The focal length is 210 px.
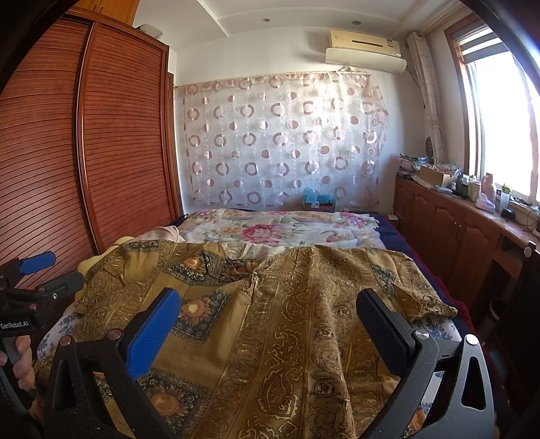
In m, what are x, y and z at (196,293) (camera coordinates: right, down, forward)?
(-0.123, 0.107, 0.331)

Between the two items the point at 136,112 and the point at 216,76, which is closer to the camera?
the point at 136,112

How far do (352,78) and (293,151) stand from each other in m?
1.042

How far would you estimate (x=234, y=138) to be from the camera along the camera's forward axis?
6.552 feet

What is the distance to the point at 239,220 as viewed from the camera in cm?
143.3

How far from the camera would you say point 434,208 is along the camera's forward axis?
124.7cm

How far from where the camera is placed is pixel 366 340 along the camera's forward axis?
21.2 cm

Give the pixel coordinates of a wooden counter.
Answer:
(473, 216)

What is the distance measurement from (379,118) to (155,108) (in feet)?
6.571

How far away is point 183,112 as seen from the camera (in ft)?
6.374

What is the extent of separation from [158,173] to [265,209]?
4.132 feet

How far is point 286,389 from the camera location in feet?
0.517

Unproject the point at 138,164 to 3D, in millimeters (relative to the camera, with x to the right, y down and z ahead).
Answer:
(-738, -373, 979)

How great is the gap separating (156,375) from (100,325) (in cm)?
13.8

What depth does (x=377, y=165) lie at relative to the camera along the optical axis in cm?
186.5

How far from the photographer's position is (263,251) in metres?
0.452

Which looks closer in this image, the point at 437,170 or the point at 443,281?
the point at 443,281

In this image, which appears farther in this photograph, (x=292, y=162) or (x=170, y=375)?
(x=292, y=162)
